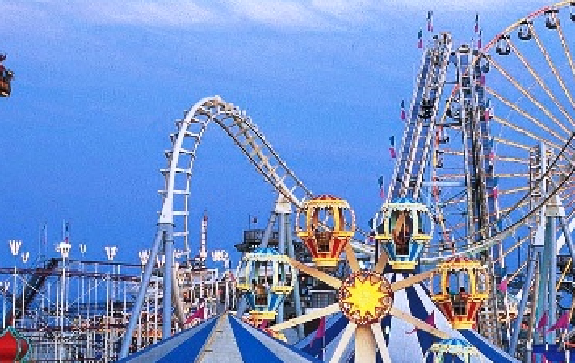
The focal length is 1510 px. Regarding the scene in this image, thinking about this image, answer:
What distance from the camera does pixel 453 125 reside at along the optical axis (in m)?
43.2

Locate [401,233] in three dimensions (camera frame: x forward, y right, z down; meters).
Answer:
(29.69, 2.25, 1.02)

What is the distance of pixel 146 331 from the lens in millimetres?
49745

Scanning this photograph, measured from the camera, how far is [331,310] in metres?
29.8

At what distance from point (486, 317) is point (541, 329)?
1.72 meters

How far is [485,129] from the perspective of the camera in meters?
41.6

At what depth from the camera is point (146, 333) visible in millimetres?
49463

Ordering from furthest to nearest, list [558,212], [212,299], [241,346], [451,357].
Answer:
1. [212,299]
2. [558,212]
3. [451,357]
4. [241,346]

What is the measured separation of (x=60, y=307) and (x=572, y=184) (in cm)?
1828

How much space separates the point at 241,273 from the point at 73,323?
69.2 ft

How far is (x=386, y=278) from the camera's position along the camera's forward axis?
30.6 meters

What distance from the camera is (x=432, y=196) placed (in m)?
43.4

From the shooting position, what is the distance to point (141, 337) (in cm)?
4862

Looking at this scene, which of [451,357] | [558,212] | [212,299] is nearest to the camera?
[451,357]

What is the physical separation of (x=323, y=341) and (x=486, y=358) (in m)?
3.56

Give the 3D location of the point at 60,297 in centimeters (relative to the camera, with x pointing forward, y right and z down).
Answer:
(5284, -790, 405)

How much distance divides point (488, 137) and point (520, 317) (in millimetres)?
6055

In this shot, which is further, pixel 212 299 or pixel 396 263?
pixel 212 299

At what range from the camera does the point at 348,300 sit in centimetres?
2878

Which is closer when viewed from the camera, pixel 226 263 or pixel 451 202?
pixel 451 202

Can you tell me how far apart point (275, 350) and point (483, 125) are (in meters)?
23.6

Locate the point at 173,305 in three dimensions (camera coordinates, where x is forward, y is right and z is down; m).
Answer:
(33.39, -2.51, 2.75)

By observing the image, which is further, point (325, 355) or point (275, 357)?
point (325, 355)
